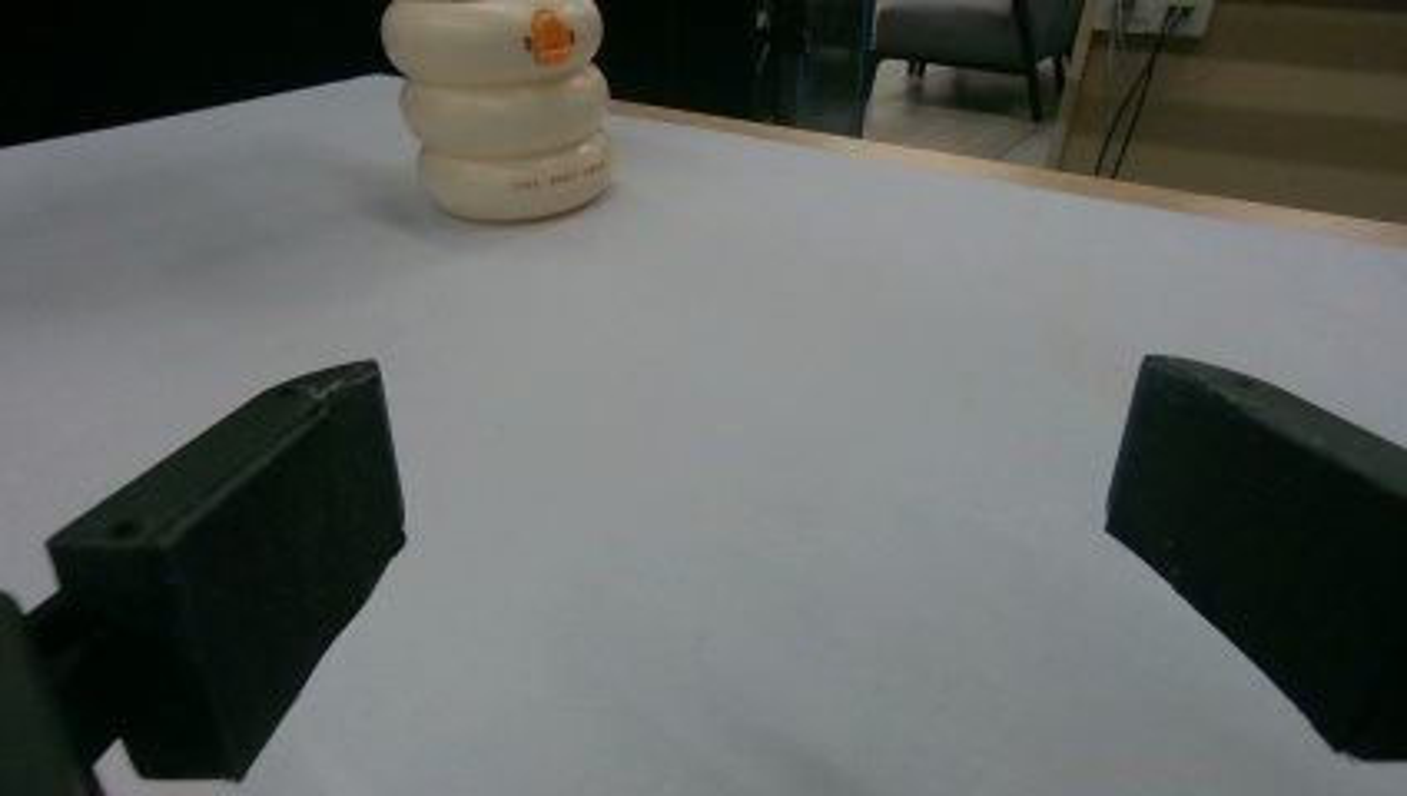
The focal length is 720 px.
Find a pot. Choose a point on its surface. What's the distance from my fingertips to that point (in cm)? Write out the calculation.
Where the fingertips would meet: pixel (759, 439), depth: about 11.2 cm
Pot: pixel (506, 134), depth: about 33.7 cm
Ahead = object depth - fingertip depth = 33.7 - 11.2 = 22.5 cm
Right of the fingertips: about -10.1 cm
Down from the fingertips: about -13.0 cm
Distance = sqrt(ahead^2 + right^2 + down^2) = sqrt(22.5^2 + (-10.1)^2 + (-13.0)^2) = 27.9 cm
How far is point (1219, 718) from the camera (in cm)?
14.2
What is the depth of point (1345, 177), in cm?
112.4
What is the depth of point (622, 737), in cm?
14.4
